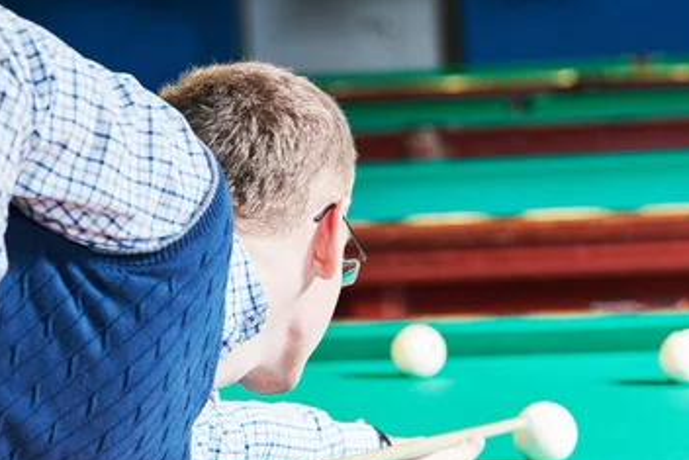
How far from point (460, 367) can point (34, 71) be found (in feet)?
5.40

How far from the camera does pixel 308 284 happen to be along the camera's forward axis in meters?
1.76

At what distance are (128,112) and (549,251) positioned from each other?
8.45 ft

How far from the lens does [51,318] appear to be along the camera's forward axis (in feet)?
4.75

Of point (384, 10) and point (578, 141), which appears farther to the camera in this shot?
point (384, 10)

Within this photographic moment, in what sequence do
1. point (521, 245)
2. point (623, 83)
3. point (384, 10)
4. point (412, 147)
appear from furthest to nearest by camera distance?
point (384, 10), point (623, 83), point (412, 147), point (521, 245)

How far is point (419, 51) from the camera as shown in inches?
445

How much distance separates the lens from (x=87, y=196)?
54.2 inches

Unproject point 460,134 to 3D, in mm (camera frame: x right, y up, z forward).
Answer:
(386, 318, 5875)

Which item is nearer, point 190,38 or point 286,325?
point 286,325

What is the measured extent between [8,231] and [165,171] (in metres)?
0.13

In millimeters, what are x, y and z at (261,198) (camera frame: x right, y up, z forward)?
(-77, 29, 1642)

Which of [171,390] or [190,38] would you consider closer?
[171,390]

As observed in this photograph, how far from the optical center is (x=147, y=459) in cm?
163

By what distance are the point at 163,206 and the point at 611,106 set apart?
533 centimetres

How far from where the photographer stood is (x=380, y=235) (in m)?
3.94

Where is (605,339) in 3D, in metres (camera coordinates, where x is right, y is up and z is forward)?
(0.43, -0.18, 2.94)

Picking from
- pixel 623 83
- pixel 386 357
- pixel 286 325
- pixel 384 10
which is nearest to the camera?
pixel 286 325

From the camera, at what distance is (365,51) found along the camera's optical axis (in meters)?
11.3

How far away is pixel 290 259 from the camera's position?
172cm

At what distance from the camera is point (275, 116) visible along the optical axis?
5.29 ft

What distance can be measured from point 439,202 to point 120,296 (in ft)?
9.94

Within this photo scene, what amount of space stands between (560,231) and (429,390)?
129cm
